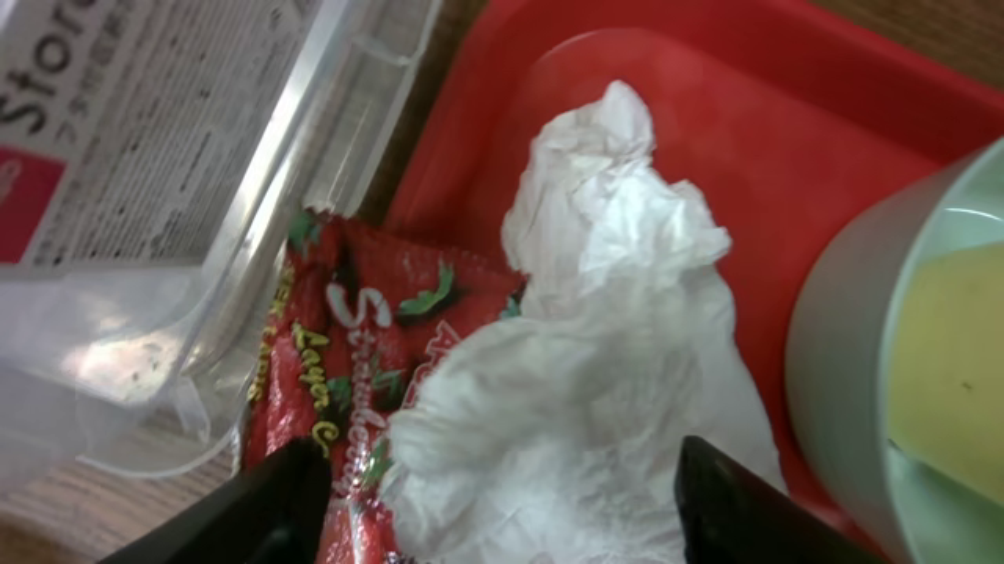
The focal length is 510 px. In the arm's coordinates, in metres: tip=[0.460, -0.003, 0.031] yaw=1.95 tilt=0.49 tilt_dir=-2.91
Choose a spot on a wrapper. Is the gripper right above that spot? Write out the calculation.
Wrapper: pixel (361, 328)
Where the gripper would land: (494, 447)
Error right in the picture: about -0.028 m
Error up in the picture: about 0.024 m
Picture right, in the arm's axes = (cos(yaw), sin(yaw)) = (cos(1.95), sin(1.95)) = (-0.370, 0.929)
Picture up, in the arm's axes = (-sin(yaw), cos(yaw)) = (-0.929, -0.370)
Move = error right * picture right + error up * picture up = -0.028 * (-0.370, 0.929) + 0.024 * (-0.929, -0.370) = (-0.012, -0.035) m
Target = tip + move = (0.460, -0.003) + (-0.012, -0.035) = (0.448, -0.038) m
Length of the move = sqrt((-0.012)^2 + (-0.035)^2) = 0.037 m
Lined up (within 0.02 m)? 0.037 >= 0.02, so no
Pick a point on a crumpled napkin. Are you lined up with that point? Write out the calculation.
Crumpled napkin: pixel (596, 314)
Where the gripper would land: (494, 447)
Error right in the picture: about 0.021 m
Error up in the picture: about 0.028 m
Picture right, in the arm's axes = (cos(yaw), sin(yaw)) = (cos(1.95), sin(1.95)) = (-0.370, 0.929)
Picture up, in the arm's axes = (-sin(yaw), cos(yaw)) = (-0.929, -0.370)
Move = error right * picture right + error up * picture up = 0.021 * (-0.370, 0.929) + 0.028 * (-0.929, -0.370) = (-0.034, 0.009) m
Target = tip + move = (0.460, -0.003) + (-0.034, 0.009) = (0.426, 0.006) m
Length of the move = sqrt((-0.034)^2 + 0.009^2) = 0.035 m
Lined up (within 0.02 m)? 0.035 >= 0.02, so no
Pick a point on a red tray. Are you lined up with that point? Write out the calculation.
Red tray: pixel (785, 108)
Where the gripper would land: (494, 447)
Error right in the picture: about 0.082 m
Error up in the picture: about 0.085 m
Picture right, in the arm's axes = (cos(yaw), sin(yaw)) = (cos(1.95), sin(1.95)) = (-0.370, 0.929)
Picture up, in the arm's axes = (-sin(yaw), cos(yaw)) = (-0.929, -0.370)
Move = error right * picture right + error up * picture up = 0.082 * (-0.370, 0.929) + 0.085 * (-0.929, -0.370) = (-0.109, 0.045) m
Target = tip + move = (0.460, -0.003) + (-0.109, 0.045) = (0.351, 0.042) m
Length of the move = sqrt((-0.109)^2 + 0.045^2) = 0.118 m
Lined up (within 0.02 m)? 0.118 >= 0.02, so no
